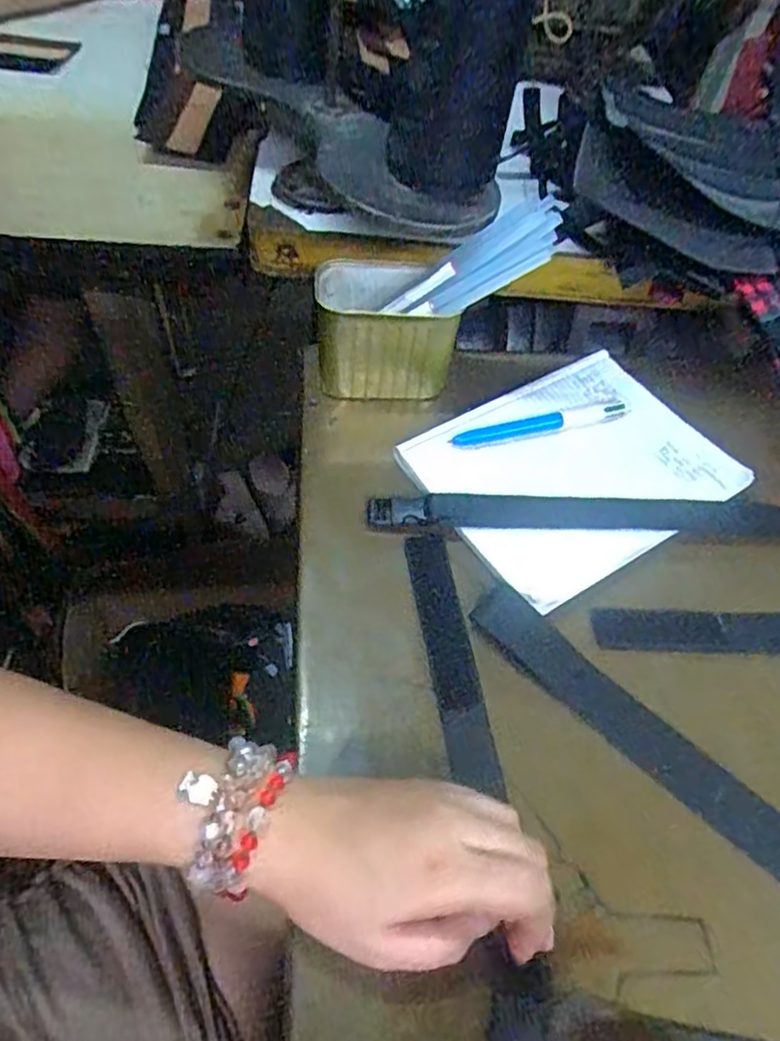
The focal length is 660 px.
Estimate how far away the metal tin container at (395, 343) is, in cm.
46.3
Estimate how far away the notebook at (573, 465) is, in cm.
44.5
